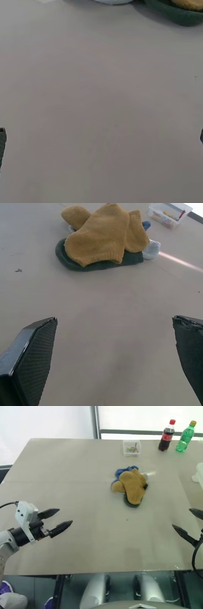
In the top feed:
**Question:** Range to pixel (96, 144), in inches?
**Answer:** 7.2 inches

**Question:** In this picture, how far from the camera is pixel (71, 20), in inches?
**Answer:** 11.5 inches

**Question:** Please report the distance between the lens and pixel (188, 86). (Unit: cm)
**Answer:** 24.9 centimetres

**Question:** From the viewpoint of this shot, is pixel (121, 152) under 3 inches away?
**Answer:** nope

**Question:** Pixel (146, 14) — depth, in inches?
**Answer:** 12.8 inches

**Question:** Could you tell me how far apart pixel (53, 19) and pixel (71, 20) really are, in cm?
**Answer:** 1.8 centimetres

